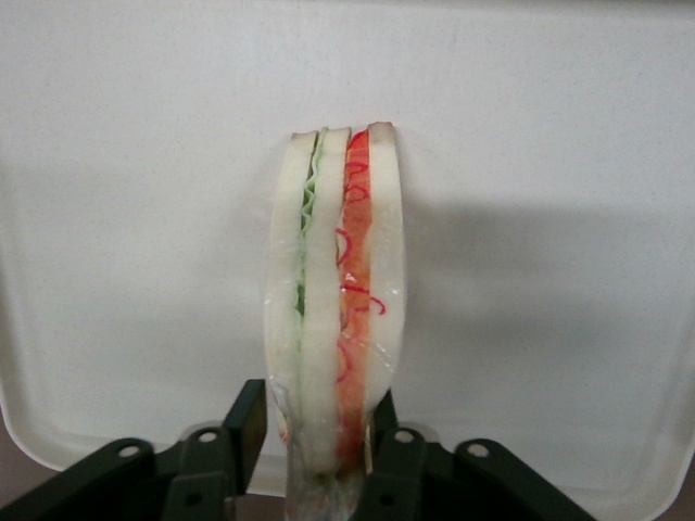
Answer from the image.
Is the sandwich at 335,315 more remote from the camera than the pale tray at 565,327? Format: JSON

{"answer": false}

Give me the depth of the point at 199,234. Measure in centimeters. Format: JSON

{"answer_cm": 21}

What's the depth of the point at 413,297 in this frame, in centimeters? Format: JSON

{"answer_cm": 21}

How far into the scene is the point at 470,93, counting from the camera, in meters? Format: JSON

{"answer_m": 0.18}

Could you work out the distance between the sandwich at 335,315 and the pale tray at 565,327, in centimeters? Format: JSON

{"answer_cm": 14}

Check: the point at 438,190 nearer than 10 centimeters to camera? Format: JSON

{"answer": false}

